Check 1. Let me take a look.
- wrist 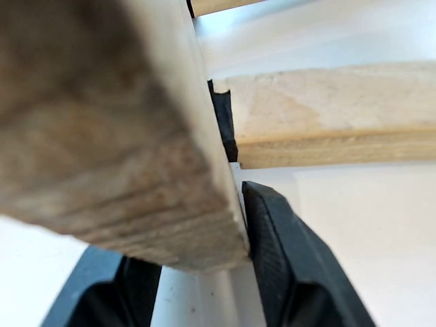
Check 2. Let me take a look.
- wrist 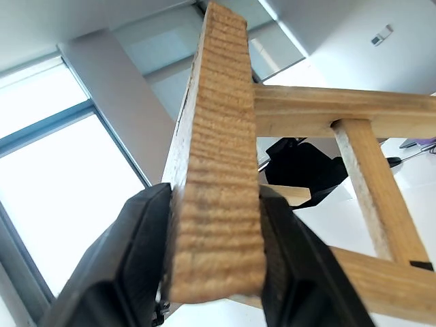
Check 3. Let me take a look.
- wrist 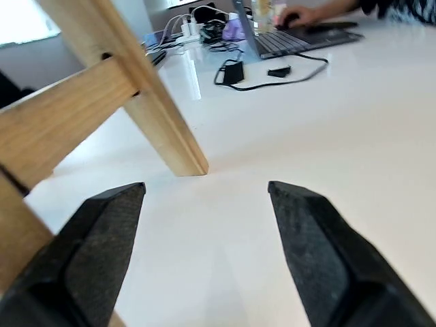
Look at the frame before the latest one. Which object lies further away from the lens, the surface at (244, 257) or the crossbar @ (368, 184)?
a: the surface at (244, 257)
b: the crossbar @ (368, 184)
b
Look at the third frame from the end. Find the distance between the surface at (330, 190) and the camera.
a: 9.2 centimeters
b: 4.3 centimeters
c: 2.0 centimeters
a
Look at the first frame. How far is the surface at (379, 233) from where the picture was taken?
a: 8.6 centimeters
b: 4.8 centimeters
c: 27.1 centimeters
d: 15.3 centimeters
a
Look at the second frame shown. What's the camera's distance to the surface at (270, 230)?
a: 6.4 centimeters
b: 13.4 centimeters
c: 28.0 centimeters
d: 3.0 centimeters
a
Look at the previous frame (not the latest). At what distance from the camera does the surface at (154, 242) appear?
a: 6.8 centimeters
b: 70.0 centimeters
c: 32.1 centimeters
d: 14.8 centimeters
a
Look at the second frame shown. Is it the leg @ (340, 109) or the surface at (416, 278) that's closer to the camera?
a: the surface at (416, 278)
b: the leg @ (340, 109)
a
